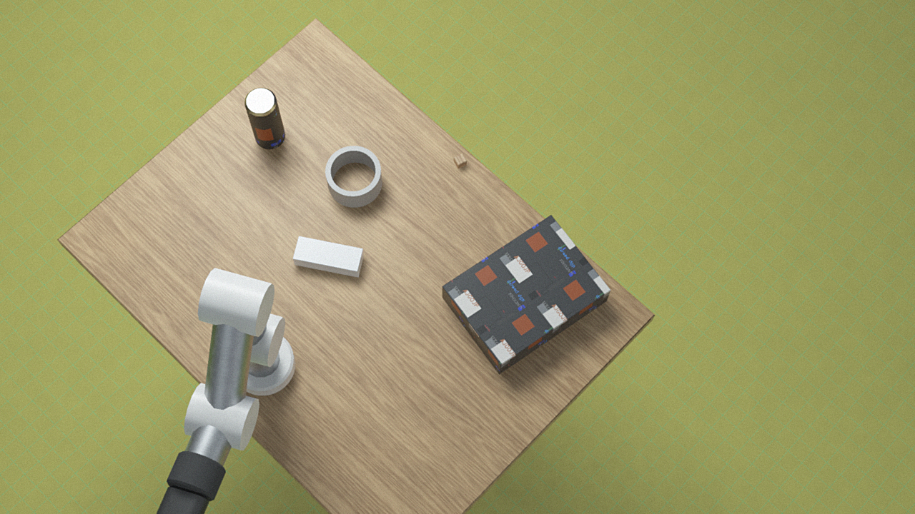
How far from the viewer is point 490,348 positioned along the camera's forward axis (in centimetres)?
209.2

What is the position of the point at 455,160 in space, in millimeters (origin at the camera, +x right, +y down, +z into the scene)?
(-3, -166, 2254)

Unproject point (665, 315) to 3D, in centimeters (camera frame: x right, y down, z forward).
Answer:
(48.4, 13.5, 305.5)

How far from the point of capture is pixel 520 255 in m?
2.149

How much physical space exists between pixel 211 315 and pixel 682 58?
182.7 cm

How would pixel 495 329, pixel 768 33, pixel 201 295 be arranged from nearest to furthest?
pixel 201 295, pixel 495 329, pixel 768 33

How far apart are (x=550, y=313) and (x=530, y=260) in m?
0.096

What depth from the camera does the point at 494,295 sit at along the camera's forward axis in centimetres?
212.4

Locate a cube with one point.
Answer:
[460, 160]

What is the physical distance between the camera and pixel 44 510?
2.881m

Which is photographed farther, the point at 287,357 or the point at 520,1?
the point at 520,1

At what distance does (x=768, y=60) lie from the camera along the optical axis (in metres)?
3.299

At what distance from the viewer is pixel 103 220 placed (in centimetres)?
222.7

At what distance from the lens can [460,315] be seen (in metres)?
2.131

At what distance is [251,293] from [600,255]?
1434 mm

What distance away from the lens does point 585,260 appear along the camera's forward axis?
2147 millimetres

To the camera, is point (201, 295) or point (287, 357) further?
point (287, 357)

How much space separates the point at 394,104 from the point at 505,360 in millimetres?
523
